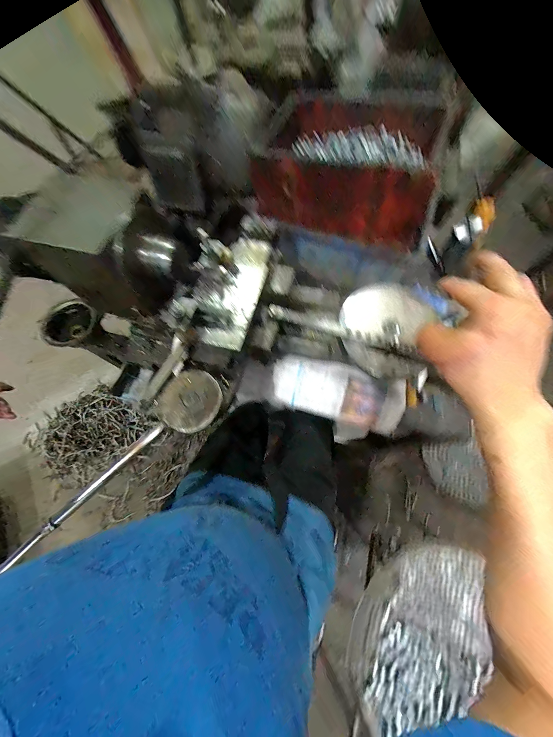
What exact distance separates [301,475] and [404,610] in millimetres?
298

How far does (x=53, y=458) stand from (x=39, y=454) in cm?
11.2

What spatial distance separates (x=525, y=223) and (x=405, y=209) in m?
1.173

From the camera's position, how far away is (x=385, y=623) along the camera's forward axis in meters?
0.471

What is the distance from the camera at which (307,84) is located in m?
0.880

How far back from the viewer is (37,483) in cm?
121.0

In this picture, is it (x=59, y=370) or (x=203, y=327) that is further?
(x=59, y=370)

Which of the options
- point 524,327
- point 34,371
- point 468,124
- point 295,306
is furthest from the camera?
point 468,124

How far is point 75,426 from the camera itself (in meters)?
1.190

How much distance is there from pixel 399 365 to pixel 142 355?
2.004 feet

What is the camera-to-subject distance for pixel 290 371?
0.559 metres

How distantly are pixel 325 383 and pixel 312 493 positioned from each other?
0.851 ft

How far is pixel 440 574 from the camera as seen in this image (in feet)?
1.605

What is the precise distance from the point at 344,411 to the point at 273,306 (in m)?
0.272

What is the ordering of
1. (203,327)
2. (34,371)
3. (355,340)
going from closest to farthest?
1. (203,327)
2. (355,340)
3. (34,371)

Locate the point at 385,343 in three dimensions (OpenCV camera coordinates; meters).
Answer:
(0.194, -0.045, 0.452)

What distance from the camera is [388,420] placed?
1.767 ft

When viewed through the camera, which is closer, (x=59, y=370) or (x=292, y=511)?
(x=292, y=511)

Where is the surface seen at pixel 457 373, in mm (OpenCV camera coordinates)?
(143, 4, 201)

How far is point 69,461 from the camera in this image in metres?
1.225

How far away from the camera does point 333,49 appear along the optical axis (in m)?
0.803

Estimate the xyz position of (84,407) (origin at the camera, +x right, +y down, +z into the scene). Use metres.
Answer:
(-0.915, 0.184, 1.206)

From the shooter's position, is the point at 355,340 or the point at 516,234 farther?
the point at 516,234
